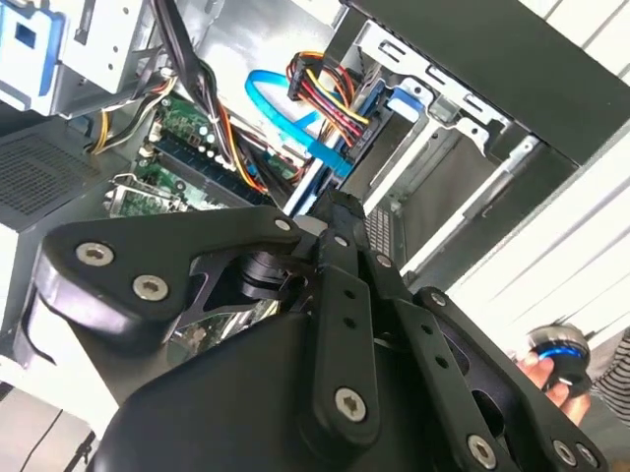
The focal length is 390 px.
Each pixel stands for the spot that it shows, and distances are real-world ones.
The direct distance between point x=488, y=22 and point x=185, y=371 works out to 17.3 cm.
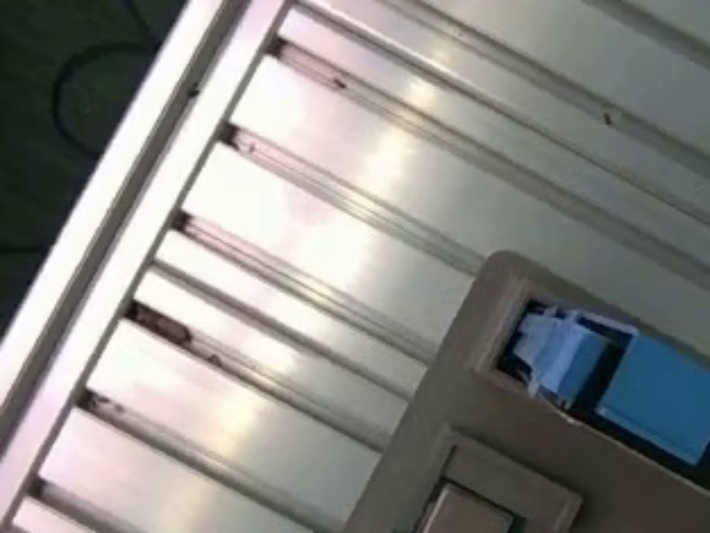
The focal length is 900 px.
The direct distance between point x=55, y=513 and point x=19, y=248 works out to 94.4 cm.
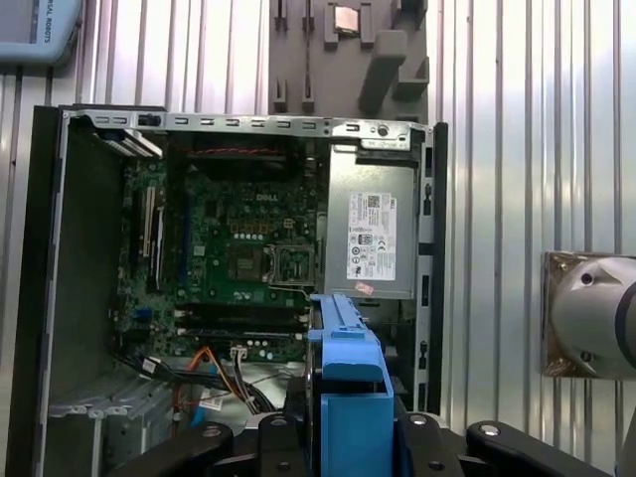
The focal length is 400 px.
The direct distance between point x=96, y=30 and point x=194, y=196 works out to 27.0 cm.
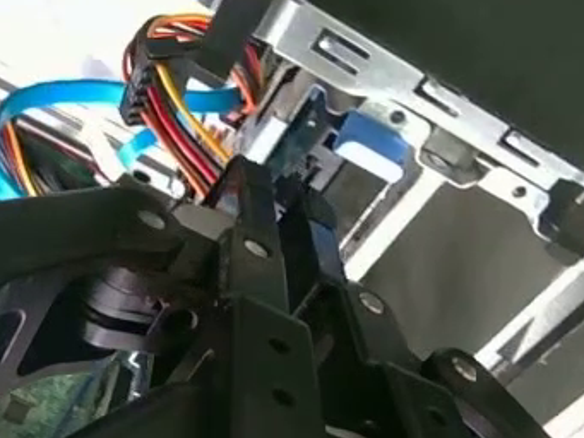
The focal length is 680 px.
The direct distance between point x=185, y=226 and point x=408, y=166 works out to 7.6 cm.
